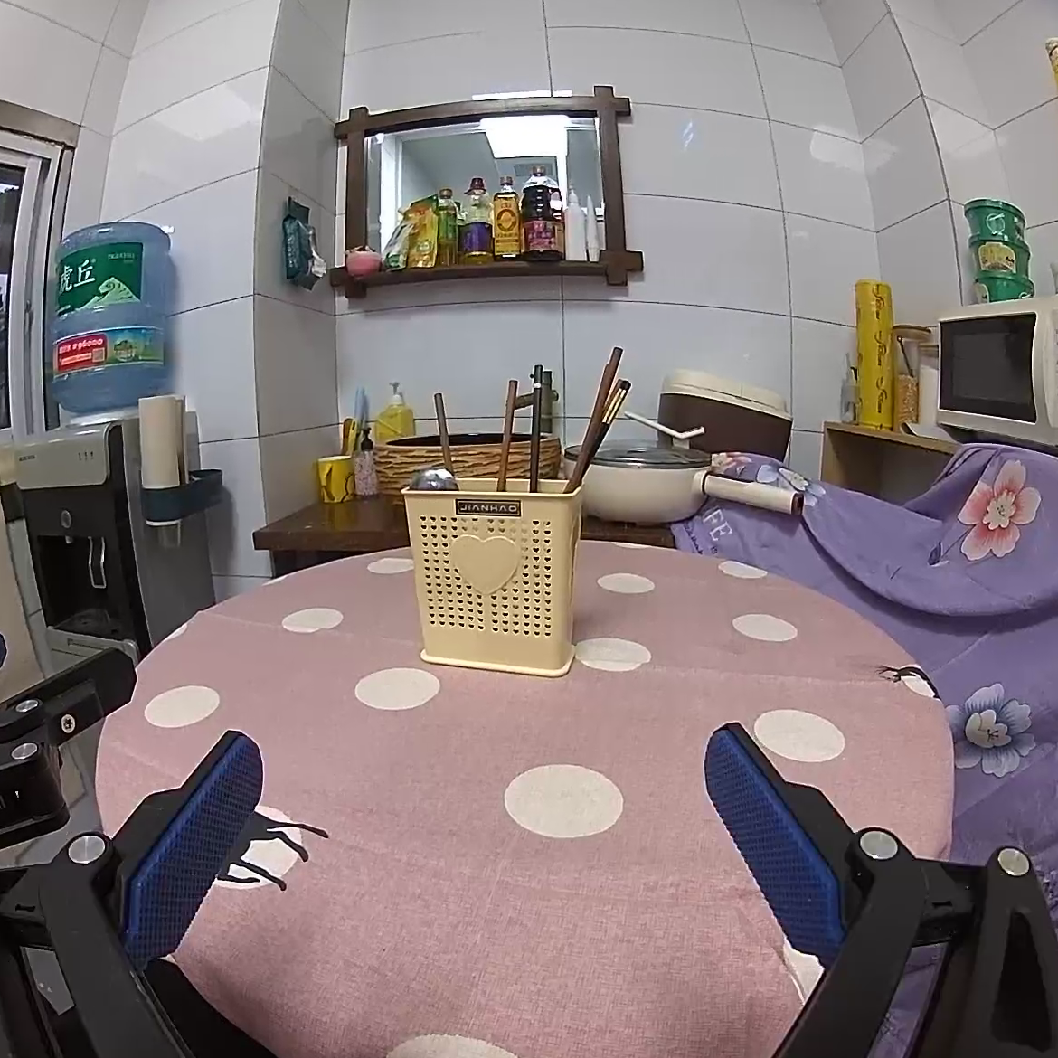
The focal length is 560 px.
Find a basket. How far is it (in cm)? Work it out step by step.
Pixel: (493, 553)
Edges: (414, 574), (572, 578)
Span in the image = sqrt((572 - 414)**2 + (578 - 574)**2) = 158 px
Actual span ~ 13.3 cm
Depth = focal length * actual span / span in the image = 560 * 13.3 / 158 = 47.1 cm
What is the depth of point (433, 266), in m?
1.173
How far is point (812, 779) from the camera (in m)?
0.297
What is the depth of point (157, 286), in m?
0.868
